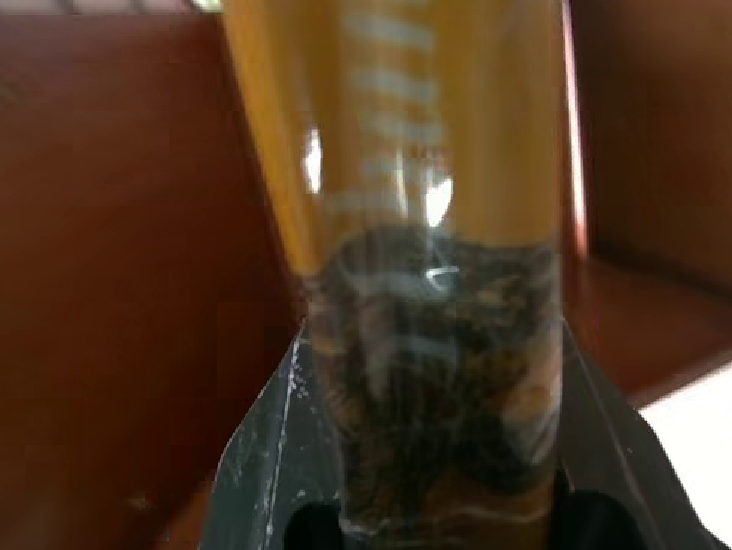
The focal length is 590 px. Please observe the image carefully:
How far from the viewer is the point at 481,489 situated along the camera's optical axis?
6.0 cm

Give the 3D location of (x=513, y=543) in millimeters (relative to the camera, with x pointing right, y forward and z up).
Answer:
(15, 62, -28)

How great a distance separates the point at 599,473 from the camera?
0.209ft

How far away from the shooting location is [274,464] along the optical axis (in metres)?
0.066

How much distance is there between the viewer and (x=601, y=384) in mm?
76

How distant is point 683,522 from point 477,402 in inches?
1.00

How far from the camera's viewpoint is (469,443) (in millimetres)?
59

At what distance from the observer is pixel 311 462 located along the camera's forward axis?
6.5cm

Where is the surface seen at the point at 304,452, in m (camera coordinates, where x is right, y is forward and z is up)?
(-0.007, 0.067, -0.020)

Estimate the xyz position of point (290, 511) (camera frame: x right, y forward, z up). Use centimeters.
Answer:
(-0.8, 6.0, -2.4)

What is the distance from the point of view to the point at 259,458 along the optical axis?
68 mm

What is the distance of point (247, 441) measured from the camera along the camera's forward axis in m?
0.071

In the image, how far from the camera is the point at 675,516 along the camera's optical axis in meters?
0.061
